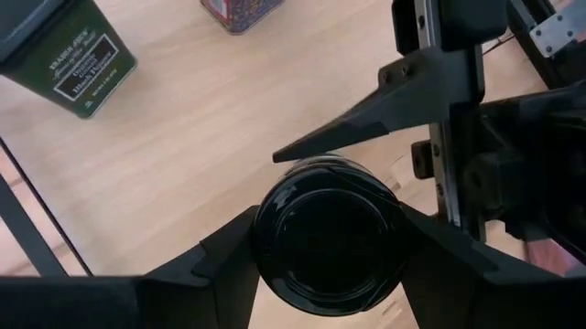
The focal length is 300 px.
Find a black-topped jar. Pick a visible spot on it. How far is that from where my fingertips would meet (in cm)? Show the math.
Where the fingertips would meet: pixel (322, 219), depth ≈ 11.0 cm
Black-topped jar: pixel (330, 254), depth ≈ 8.0 cm
Ahead = object depth - fingertip depth = 8.0 - 11.0 = -3.0 cm
Right of the fingertips ≈ 0.0 cm
Down from the fingertips ≈ 0.5 cm
Distance = √(ahead² + right² + down²) = √((-3.0)² + 0.0² + 0.5²) = 3.0 cm
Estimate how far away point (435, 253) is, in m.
0.071
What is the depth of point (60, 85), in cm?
16.6
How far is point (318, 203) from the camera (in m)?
0.079
